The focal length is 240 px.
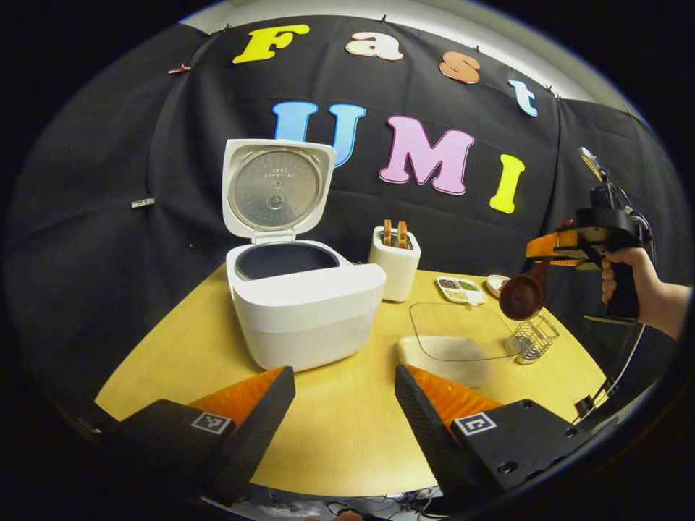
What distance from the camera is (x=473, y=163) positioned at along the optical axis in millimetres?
744

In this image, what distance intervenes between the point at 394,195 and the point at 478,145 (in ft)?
1.454

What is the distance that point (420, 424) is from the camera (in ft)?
0.273

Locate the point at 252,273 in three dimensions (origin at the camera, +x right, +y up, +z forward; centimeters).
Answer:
(-18.6, -2.8, 42.4)

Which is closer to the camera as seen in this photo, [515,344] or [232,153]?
[232,153]

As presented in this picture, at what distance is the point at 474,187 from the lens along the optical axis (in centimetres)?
78.8

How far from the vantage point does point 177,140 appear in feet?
1.971

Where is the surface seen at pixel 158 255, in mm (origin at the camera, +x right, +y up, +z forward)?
(-782, 28, 723)

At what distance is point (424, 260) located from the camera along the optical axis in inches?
35.83

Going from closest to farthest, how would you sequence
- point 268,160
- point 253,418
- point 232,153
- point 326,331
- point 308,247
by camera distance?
point 253,418 < point 326,331 < point 232,153 < point 268,160 < point 308,247

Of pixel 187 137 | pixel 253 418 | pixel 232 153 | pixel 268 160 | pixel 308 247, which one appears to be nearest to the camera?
pixel 253 418

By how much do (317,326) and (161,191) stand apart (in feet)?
2.905

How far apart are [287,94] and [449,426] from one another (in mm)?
965

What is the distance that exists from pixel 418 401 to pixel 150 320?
1.060 metres

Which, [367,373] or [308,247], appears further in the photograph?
[308,247]

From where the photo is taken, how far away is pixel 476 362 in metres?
0.363

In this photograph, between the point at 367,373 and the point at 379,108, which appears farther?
the point at 379,108

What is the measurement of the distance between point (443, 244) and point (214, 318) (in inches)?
33.47

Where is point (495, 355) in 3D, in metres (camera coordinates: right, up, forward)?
(0.343, -0.245, 0.410)

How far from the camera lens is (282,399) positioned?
0.371 feet

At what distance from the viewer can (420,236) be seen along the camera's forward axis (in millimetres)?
871

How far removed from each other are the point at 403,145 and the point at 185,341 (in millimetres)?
912

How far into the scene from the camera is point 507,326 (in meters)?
0.535
